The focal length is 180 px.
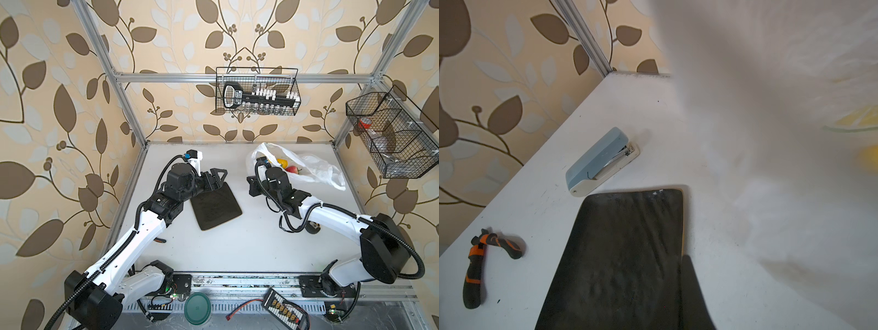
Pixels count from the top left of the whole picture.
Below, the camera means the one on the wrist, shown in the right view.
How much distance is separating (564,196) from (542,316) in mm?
201

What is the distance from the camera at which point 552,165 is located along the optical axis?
50.0cm

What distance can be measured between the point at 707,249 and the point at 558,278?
0.230 meters

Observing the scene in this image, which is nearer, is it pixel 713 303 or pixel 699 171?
pixel 713 303

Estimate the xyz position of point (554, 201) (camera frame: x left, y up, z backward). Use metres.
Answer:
(0.219, -0.072, -0.429)

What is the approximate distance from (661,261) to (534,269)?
0.244 meters

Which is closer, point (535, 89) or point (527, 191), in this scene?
point (527, 191)

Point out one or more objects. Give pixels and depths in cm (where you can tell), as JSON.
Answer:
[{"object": "blue stapler", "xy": [601, 161], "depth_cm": 37.2}, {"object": "film", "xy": [809, 200]}]

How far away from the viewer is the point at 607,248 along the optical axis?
30.4 centimetres

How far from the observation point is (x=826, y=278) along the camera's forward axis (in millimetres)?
191

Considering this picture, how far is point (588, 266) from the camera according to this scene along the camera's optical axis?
30.1 centimetres

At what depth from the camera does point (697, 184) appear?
12.38 inches

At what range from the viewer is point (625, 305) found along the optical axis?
250 mm

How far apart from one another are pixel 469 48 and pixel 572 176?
39.1cm

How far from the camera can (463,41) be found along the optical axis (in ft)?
1.510

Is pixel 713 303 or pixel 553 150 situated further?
pixel 553 150

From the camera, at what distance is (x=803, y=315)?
7.32 inches

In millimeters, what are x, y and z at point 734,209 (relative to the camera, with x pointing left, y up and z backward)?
(-116, -63, -269)
